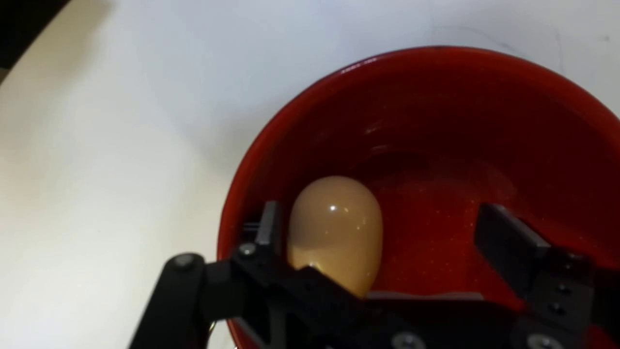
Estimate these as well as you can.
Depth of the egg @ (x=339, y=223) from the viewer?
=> Approximately 0.166 m.
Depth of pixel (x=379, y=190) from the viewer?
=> Approximately 0.196 m.
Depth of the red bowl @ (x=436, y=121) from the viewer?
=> Approximately 0.171 m.
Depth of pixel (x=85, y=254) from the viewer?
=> Approximately 0.217 m.
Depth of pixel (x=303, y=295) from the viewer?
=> Approximately 0.088 m.
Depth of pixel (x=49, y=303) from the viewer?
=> Approximately 0.223 m.
